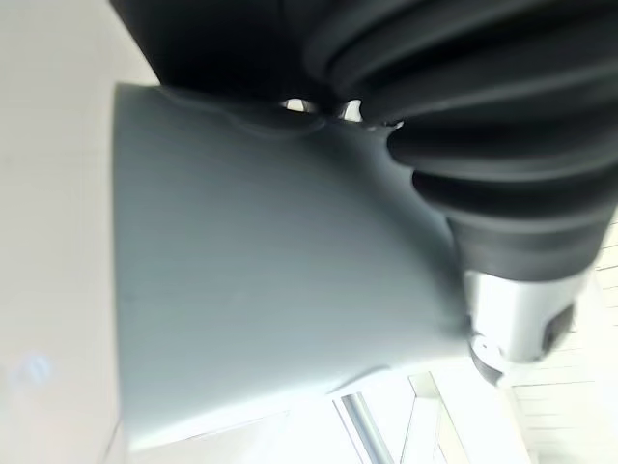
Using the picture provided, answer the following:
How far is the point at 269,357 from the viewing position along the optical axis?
70 mm

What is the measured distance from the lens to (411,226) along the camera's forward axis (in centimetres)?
8.2

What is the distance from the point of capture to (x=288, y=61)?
68 mm

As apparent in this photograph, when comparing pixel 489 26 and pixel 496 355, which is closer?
pixel 489 26

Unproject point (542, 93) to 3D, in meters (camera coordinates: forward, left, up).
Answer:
(0.045, -0.034, 0.024)

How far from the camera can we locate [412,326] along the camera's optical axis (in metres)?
0.082

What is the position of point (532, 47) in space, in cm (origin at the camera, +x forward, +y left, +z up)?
(4.2, -3.1, 2.8)

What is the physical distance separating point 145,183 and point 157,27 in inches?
1.26

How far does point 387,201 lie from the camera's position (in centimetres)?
8.0

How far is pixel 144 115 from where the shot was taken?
6.7cm

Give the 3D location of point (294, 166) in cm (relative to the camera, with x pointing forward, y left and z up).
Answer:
(7.4, 0.5, 2.0)

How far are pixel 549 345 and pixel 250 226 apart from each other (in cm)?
8.7

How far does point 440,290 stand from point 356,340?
0.028m

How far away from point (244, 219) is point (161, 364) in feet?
0.115

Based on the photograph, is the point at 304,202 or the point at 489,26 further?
the point at 304,202

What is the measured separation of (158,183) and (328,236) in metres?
0.040

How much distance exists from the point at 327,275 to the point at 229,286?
2.3 centimetres

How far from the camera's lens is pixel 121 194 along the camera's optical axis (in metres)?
0.062

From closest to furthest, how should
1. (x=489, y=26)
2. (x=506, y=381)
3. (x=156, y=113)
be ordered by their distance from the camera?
(x=489, y=26) < (x=156, y=113) < (x=506, y=381)

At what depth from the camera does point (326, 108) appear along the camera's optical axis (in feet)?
0.276

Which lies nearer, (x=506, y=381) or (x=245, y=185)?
(x=245, y=185)

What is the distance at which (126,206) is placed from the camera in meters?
0.062

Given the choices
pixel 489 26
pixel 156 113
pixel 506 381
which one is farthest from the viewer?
pixel 506 381
